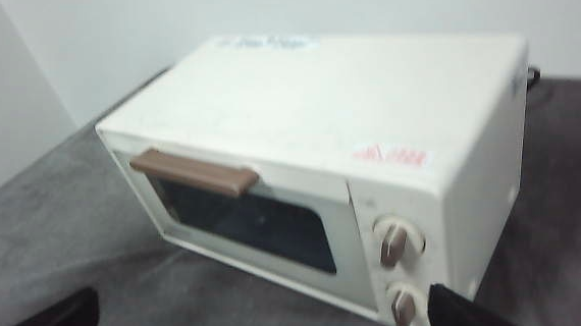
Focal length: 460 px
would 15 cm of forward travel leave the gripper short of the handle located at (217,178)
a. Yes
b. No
a. Yes
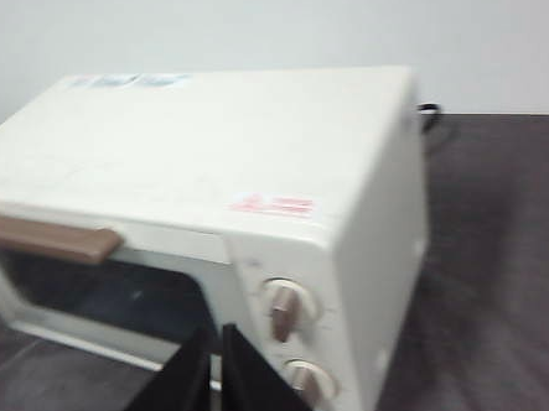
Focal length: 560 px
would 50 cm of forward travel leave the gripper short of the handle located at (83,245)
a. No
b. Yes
a. No
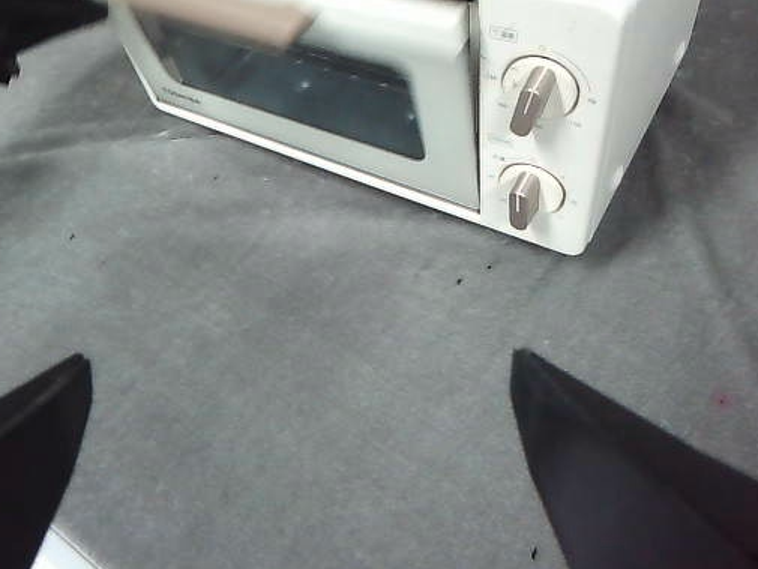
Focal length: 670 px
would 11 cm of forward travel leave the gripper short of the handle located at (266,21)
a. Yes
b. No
a. Yes
